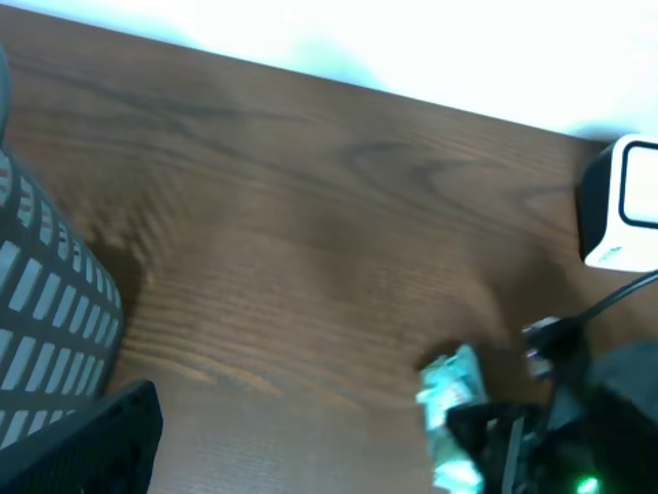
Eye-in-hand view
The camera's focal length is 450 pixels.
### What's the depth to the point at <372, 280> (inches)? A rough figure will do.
~17in

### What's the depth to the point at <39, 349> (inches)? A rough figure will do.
~10in

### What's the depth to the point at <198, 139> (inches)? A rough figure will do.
~19in

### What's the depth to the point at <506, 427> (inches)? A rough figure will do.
~11in

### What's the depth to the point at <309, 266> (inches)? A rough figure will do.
~17in

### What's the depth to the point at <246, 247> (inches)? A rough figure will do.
~18in

